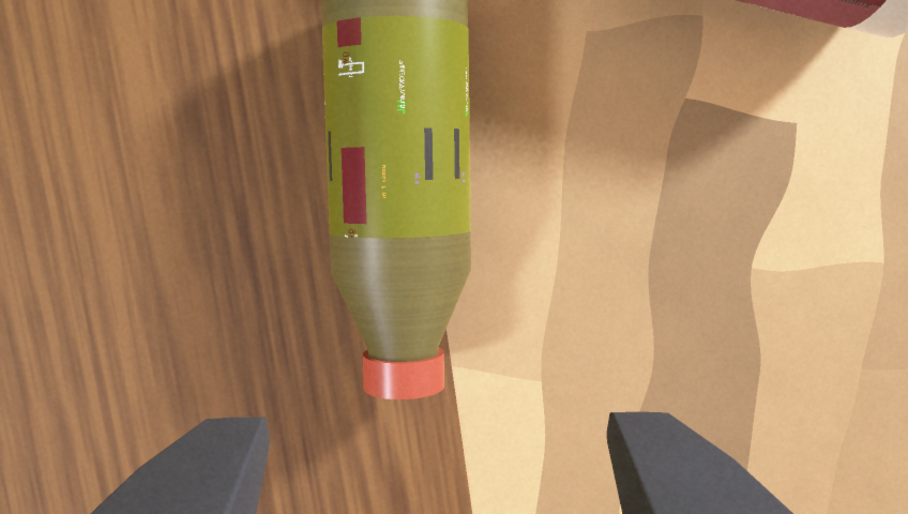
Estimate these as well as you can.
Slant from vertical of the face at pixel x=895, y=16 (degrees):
22 deg
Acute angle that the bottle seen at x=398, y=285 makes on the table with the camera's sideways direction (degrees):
89 deg
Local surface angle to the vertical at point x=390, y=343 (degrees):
63 deg
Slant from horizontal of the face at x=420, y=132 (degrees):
21 deg
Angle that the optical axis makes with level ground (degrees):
83 deg
